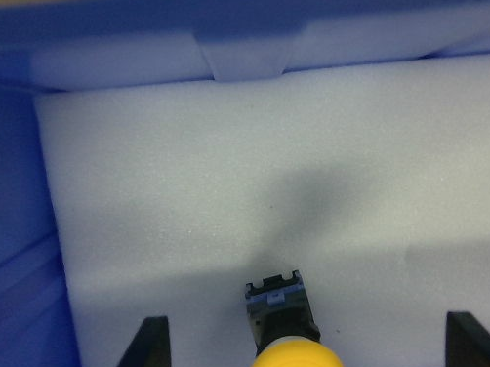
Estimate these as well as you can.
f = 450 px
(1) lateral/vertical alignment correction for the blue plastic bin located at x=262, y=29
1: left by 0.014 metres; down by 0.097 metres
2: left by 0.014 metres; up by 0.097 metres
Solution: 2
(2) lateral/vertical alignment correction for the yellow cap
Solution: left by 0.004 metres; down by 0.016 metres
